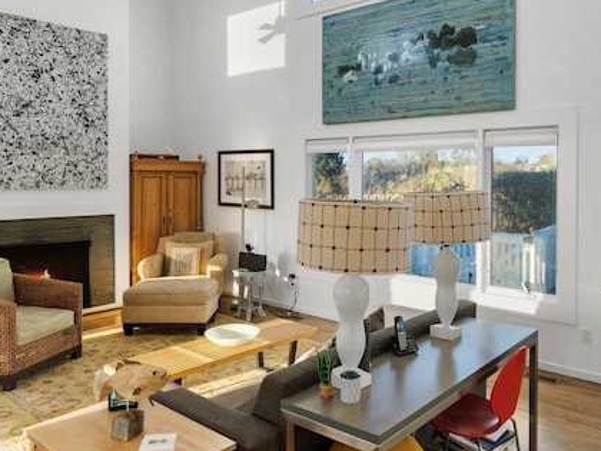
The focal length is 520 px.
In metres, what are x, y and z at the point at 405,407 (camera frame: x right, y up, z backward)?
(0.40, -0.69, -1.99)

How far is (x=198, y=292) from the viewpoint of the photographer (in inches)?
210

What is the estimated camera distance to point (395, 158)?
209 inches

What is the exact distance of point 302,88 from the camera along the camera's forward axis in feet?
19.7

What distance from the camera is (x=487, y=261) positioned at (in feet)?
15.0

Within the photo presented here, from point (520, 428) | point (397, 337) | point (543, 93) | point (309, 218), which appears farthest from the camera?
point (543, 93)

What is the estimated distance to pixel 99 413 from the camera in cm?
223

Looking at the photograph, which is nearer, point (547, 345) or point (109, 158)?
point (547, 345)

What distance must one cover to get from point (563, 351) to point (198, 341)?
2884 millimetres

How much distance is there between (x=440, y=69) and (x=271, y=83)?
7.76 feet

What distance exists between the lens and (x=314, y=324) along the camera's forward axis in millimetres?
5762

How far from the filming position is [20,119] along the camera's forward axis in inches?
220

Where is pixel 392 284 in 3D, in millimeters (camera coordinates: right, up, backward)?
(953, -598, -5285)

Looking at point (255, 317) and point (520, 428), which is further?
point (255, 317)

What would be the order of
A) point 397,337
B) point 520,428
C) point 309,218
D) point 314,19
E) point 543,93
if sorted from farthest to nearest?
point 314,19
point 543,93
point 520,428
point 397,337
point 309,218

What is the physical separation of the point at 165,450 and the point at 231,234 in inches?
207

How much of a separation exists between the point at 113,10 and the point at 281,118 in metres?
2.31

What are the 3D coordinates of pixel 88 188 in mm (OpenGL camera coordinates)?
(-2413, 436, -6157)

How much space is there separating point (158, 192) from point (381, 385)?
5310 mm

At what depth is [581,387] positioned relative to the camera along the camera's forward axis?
386 cm

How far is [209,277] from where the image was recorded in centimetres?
587

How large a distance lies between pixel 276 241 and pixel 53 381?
9.53 ft
